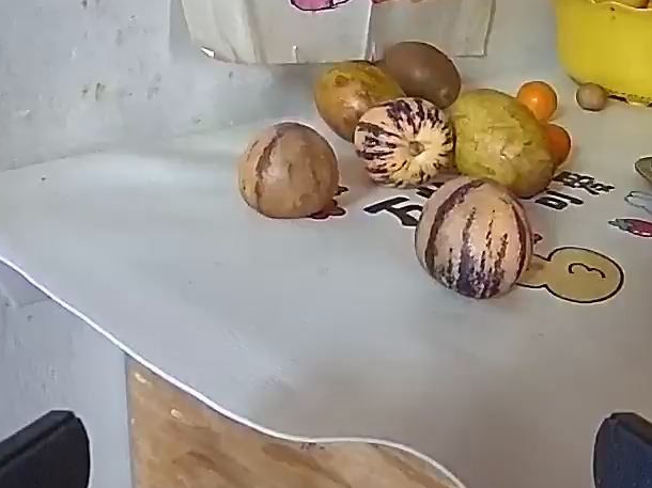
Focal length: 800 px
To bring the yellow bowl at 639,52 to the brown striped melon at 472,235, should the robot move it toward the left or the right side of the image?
Left
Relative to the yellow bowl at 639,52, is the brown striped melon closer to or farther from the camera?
Closer
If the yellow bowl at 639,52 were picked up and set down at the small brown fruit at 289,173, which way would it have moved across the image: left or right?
Left
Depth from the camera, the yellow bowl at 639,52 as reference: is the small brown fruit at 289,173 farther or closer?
Closer
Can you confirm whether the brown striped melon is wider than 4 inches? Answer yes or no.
No
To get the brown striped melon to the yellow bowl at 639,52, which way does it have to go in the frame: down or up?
Up
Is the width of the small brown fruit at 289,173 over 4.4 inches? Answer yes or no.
No
